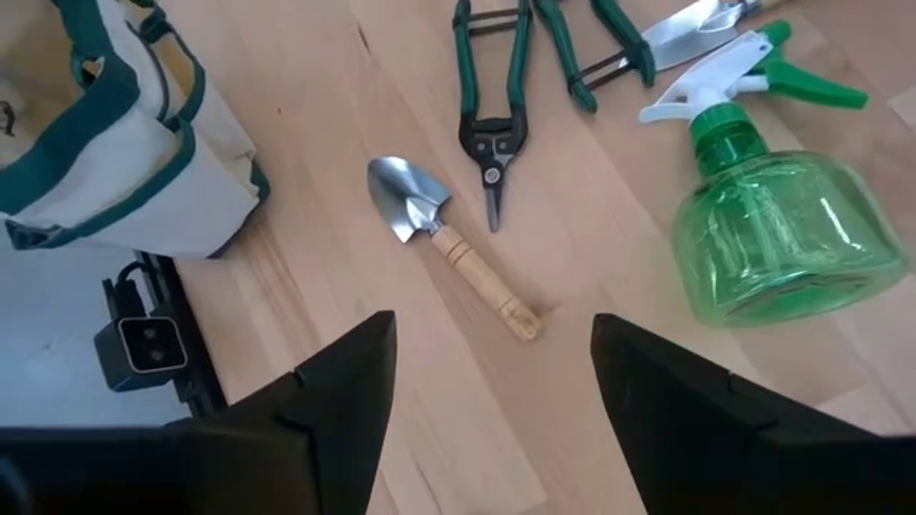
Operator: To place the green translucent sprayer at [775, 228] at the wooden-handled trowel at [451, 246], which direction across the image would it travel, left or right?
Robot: Left
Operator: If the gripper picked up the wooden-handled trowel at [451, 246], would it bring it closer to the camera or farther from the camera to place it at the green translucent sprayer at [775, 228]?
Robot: Closer
